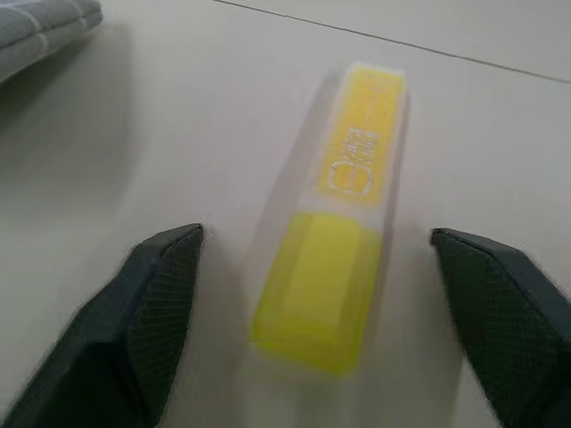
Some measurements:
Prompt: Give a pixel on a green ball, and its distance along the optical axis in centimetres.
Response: I can't find the green ball in this picture.

Prompt: Identify whichever of the surface at 442,214 and the surface at 143,251 lies farther from the camera.
Response: In this photo, of the surface at 442,214 and the surface at 143,251, the more distant one is the surface at 442,214.

Prompt: How far away does the yellow highlighter seen at 339,259 sit from the point where this was shot (centimetres)?
Response: The yellow highlighter seen at 339,259 sits 8.5 centimetres from the camera.

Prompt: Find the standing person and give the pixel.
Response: This photo doesn't show any standing person.

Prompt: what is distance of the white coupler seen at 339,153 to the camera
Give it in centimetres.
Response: I don't see the white coupler anywhere in the frame.

